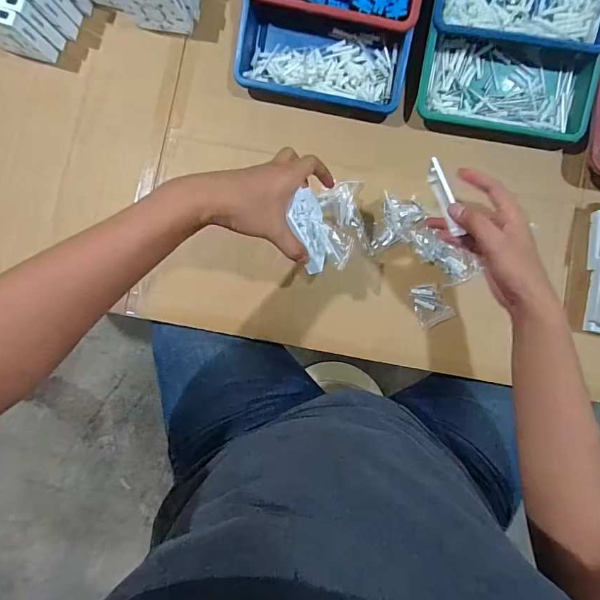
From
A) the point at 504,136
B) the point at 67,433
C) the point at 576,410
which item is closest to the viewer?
the point at 576,410

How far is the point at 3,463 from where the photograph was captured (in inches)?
54.50

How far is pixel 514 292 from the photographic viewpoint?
1.245 feet

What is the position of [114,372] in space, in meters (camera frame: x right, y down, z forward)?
(-0.564, 0.217, 1.338)

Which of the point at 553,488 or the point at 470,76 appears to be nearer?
the point at 553,488

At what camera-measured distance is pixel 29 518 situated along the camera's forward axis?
4.465 ft

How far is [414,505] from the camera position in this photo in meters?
0.303

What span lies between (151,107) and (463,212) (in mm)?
487

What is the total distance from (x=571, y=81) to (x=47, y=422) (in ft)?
5.272

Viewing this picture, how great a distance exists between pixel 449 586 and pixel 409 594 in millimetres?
27

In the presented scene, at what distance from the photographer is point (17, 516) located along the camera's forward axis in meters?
1.363

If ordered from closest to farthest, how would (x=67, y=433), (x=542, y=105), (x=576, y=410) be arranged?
1. (x=576, y=410)
2. (x=542, y=105)
3. (x=67, y=433)

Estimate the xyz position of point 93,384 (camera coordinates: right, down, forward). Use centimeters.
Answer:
(-62.8, 25.4, 135.0)

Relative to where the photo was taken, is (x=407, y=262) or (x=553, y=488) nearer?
(x=553, y=488)

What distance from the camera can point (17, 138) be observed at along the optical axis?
24.36 inches

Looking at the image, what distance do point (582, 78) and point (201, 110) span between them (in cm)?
54.5

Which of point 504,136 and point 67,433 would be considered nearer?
point 504,136

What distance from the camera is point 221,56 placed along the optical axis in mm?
587

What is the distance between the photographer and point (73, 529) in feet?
4.352

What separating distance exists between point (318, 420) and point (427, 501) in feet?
0.452

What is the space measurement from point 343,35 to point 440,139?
20.4 cm

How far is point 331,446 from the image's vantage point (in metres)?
0.373

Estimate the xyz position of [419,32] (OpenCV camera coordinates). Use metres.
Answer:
(0.164, -0.367, 0.509)
